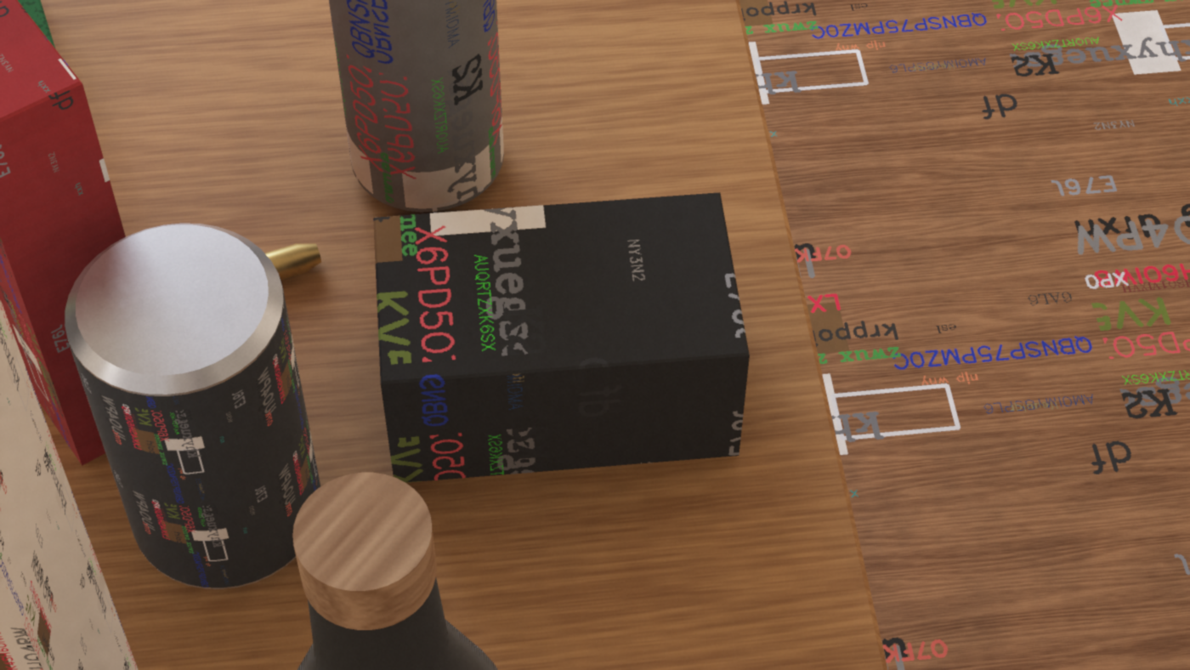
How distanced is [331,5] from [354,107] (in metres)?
0.045

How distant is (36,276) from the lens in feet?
2.118

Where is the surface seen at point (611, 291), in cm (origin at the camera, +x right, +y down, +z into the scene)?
(0.6, -1.5, 69.6)

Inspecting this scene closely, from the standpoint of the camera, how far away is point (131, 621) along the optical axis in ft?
2.259

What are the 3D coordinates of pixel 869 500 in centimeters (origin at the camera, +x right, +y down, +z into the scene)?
(21.7, 13.0, 160.8)

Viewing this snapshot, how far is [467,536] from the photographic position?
0.709 metres

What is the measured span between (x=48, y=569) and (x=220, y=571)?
21.6 centimetres

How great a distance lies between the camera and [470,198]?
2.602ft

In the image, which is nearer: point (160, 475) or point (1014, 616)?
point (160, 475)

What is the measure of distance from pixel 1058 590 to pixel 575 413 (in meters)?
0.950

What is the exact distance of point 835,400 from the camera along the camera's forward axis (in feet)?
5.466

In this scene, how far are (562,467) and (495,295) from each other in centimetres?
7.0

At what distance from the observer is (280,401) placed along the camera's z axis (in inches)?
25.04

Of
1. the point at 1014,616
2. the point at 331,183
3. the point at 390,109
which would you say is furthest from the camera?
the point at 1014,616

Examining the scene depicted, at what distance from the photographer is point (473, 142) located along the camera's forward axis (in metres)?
0.771

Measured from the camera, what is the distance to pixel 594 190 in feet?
2.643

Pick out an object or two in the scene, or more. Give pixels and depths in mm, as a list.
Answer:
- can [196,400]: 605 mm
